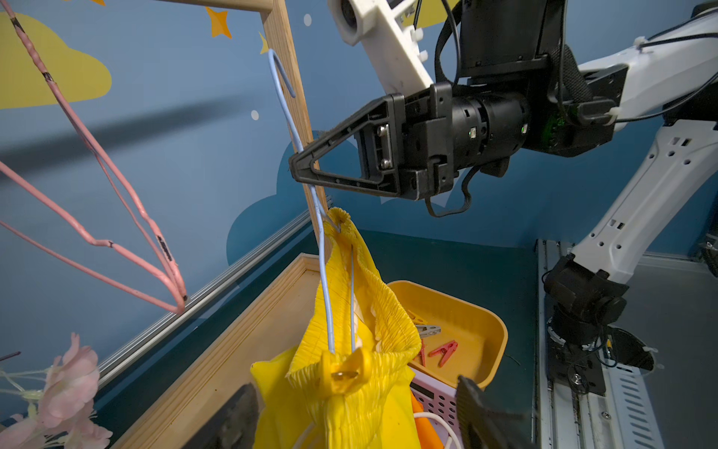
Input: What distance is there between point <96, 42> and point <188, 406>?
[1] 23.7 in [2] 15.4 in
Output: [1]
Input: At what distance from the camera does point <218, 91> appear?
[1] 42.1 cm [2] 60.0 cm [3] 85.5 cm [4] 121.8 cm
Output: [2]
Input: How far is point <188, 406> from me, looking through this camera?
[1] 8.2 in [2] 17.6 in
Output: [2]
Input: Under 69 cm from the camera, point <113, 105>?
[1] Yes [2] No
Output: [1]
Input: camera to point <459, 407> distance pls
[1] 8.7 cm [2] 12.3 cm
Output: [1]
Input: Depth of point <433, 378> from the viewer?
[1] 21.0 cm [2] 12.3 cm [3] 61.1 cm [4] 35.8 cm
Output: [4]
